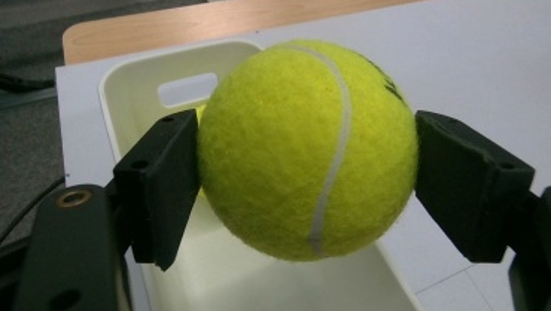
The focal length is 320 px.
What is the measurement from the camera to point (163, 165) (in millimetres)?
74

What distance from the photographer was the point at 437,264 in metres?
0.230

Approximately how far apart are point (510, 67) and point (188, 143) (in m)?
0.409

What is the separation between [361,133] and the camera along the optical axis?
0.067m

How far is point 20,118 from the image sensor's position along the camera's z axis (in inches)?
45.00

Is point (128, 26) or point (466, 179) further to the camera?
point (128, 26)

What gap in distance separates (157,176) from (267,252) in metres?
0.034

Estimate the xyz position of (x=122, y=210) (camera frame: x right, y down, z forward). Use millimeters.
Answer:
(-34, 12, 73)

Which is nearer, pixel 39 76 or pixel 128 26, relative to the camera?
pixel 128 26

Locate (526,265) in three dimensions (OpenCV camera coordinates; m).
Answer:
(0.054, 0.024, 0.068)

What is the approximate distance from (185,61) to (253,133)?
160 mm

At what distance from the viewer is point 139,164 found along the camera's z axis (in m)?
0.074

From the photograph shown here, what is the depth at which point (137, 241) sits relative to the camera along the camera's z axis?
77 millimetres

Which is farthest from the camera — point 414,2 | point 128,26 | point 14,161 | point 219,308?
point 14,161

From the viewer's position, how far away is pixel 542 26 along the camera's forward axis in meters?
0.414

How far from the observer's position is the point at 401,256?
0.232 metres

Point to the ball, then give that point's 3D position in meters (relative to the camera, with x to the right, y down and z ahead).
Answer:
(307, 151), at (0.007, -0.001, 0.066)

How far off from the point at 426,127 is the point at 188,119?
0.225 ft
